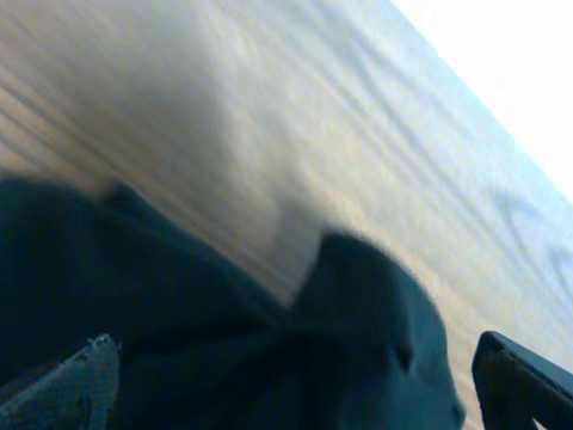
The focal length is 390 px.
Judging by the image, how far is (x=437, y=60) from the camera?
0.347 metres

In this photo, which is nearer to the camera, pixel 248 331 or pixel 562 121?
pixel 248 331

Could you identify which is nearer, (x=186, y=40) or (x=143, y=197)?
(x=143, y=197)

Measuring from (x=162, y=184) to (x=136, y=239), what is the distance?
0.030 metres

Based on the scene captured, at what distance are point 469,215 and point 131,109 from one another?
25.6cm

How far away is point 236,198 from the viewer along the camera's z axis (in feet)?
0.646

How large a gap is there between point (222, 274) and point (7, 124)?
104 mm

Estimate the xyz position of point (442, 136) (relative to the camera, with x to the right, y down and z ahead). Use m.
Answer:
(0.127, -0.064, 0.316)

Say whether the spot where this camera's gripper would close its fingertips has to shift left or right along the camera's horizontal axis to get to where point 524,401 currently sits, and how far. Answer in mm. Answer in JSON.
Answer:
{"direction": "right", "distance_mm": 48}

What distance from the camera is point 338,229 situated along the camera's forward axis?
228 millimetres

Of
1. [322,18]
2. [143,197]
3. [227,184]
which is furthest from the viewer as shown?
[322,18]

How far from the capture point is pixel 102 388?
0.291 feet

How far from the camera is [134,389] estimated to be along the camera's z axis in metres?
0.147

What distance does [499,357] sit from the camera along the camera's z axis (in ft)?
0.277

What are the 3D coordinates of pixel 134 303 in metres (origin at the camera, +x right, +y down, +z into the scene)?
(-0.061, 0.036, 0.155)

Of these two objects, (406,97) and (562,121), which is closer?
(406,97)

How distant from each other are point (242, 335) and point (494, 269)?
0.751ft

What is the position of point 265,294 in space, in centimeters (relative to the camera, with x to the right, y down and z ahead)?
(-1.0, 3.9, 18.9)

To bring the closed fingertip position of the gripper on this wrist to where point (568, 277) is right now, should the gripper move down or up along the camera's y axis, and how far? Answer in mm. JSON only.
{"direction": "down", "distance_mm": 26}

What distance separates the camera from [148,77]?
0.189m

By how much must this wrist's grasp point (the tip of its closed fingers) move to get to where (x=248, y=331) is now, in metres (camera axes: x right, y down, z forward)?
(-0.016, 0.018, 0.076)

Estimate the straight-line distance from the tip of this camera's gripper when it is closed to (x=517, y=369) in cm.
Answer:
5.1

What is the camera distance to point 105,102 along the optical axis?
0.571 feet

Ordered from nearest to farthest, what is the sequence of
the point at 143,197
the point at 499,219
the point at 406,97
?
the point at 143,197
the point at 406,97
the point at 499,219

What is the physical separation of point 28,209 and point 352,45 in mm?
236

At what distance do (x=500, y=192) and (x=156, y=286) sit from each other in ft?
1.013

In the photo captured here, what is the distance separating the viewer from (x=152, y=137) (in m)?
0.181
